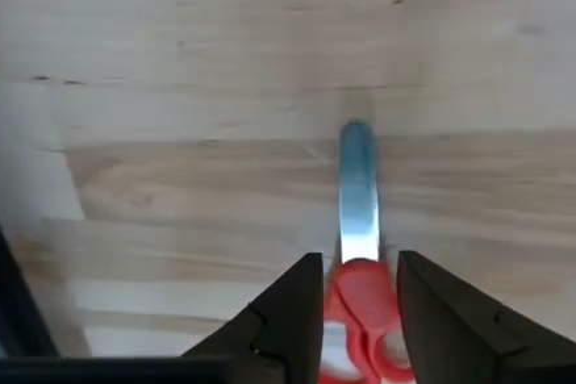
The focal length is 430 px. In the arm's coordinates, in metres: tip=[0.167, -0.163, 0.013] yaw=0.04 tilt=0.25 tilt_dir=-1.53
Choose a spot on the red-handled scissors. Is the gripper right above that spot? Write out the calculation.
Red-handled scissors: at (355, 312)
Going straight down, the gripper lands at: (361, 230)
Error right in the picture ≈ -0.001 m
Error up in the picture ≈ -0.027 m
Picture right, in the arm's axes = (cos(yaw), sin(yaw)) = (cos(0.04), sin(0.04)) = (0.999, 0.040)
Picture up, in the arm's axes = (-sin(yaw), cos(yaw)) = (-0.040, 0.999)
Move = error right · picture right + error up · picture up = -0.001 · (0.999, 0.040) + (-0.027) · (-0.040, 0.999) = (0.000, -0.027) m
Goal = tip + move = (0.167, -0.163) + (0.000, -0.027) = (0.167, -0.190) m
Distance to move = √(0.000² + (-0.027)²) = 0.027 m
Lined up (within 0.02 m)? 0.027 ≥ 0.02, so no
